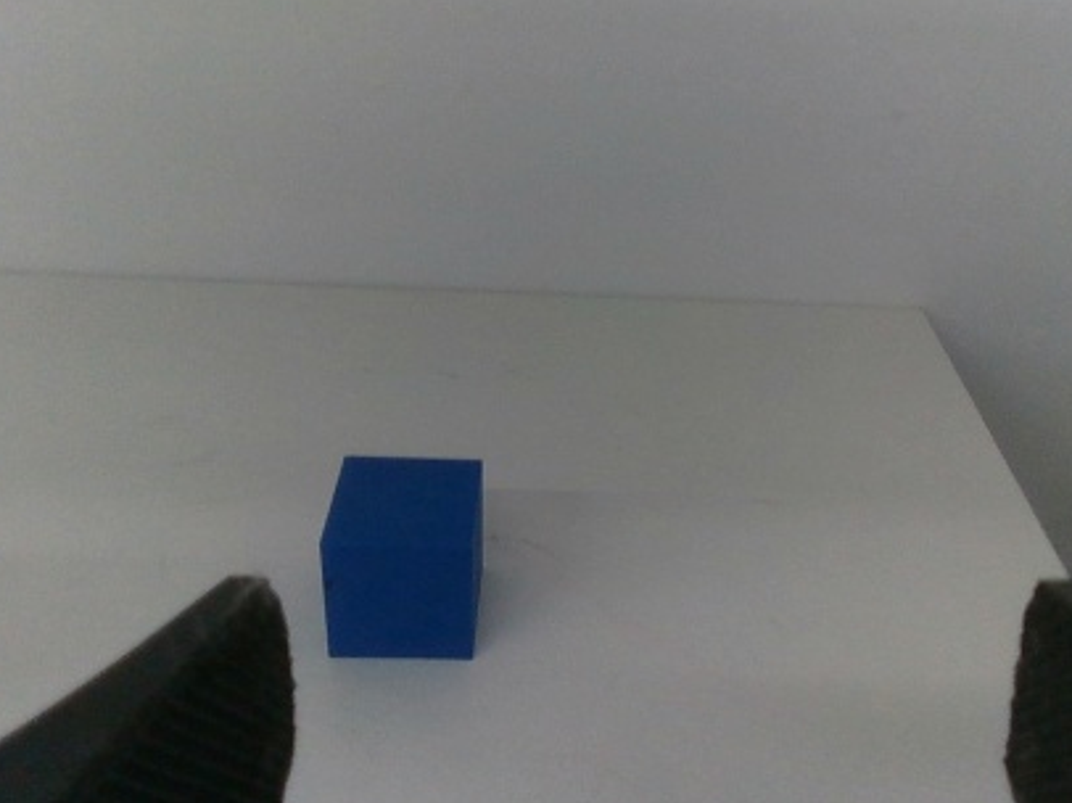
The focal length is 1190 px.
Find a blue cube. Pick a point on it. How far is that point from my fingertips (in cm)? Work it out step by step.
Where the fingertips would meet: at (652, 666), depth ≈ 11.9 cm
Blue cube: at (400, 537), depth ≈ 39.5 cm
Forward = object depth − fingertip depth = 39.5 − 11.9 = 27.6 cm
Right of the fingertips ≈ -6.7 cm
Down from the fingertips ≈ 3.2 cm
Distance = √(forward² + right² + down²) = √(27.6² + (-6.7)² + 3.2²) = 28.6 cm
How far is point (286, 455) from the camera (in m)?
0.52
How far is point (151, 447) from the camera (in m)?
0.53
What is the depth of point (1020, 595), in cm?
46.0
